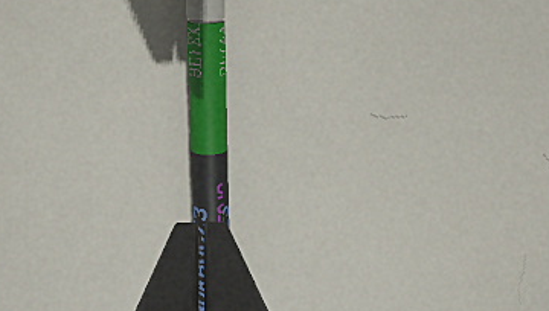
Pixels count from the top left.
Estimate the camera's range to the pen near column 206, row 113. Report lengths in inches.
6.6 in
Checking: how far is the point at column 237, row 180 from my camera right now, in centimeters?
18.6 cm
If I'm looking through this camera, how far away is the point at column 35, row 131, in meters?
0.174 m
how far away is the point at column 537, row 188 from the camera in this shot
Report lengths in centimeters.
20.0 cm
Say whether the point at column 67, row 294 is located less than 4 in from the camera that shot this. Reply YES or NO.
NO
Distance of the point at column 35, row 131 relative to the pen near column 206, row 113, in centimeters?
4.9 cm
